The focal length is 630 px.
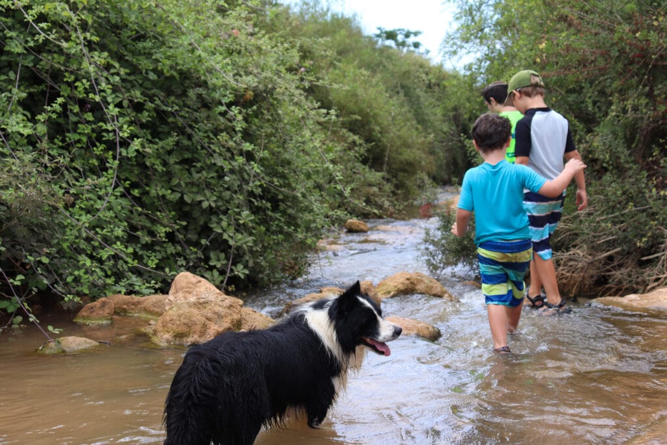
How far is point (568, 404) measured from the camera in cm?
431

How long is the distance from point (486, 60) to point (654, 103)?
29.1ft

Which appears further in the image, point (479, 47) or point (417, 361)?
point (479, 47)

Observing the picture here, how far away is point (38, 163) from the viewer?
5922mm

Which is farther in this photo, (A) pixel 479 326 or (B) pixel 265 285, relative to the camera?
(B) pixel 265 285

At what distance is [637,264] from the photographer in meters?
8.12

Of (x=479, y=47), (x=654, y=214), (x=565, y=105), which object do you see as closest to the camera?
(x=654, y=214)

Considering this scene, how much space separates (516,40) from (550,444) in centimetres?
1157

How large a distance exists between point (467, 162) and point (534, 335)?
20841mm

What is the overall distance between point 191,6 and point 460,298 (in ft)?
16.7

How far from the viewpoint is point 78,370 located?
5000mm

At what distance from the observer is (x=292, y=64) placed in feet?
32.5

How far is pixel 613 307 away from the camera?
6973 mm

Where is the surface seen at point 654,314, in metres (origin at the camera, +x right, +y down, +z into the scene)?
(3.31, 0.95, 6.50)

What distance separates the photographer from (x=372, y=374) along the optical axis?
5250 millimetres

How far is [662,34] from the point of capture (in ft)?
24.5

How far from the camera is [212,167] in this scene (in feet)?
25.8

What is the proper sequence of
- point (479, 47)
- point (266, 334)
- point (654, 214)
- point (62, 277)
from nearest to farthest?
point (266, 334) < point (62, 277) < point (654, 214) < point (479, 47)

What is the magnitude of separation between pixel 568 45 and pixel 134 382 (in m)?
7.08

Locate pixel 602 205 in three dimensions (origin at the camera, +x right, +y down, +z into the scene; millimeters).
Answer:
(3516, -221, 8242)

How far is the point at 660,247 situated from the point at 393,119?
46.7ft

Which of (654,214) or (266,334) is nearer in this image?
(266,334)

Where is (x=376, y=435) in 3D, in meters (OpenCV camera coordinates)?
(0.28, 1.35, 4.02)
